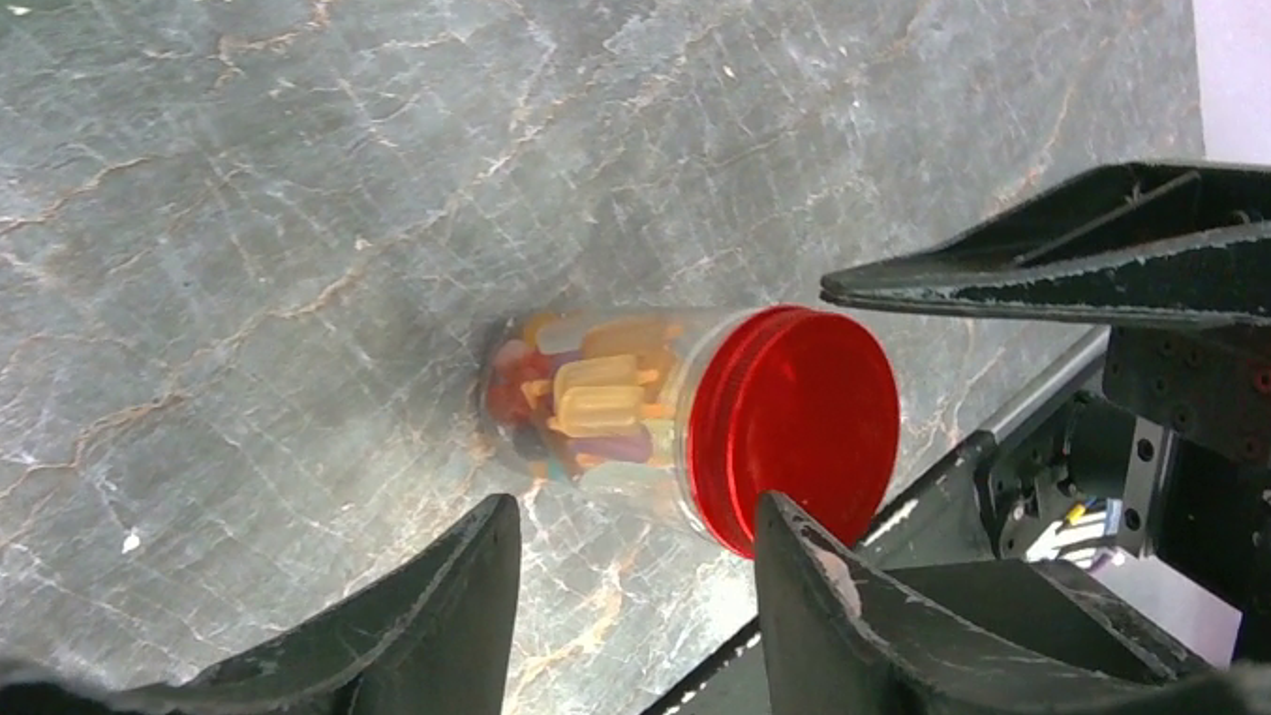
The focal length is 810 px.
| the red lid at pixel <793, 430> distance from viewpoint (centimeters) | 18.8 |
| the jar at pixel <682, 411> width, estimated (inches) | 2.2 |
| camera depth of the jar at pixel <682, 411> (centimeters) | 18.7 |
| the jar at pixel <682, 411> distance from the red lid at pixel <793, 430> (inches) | 1.0 |
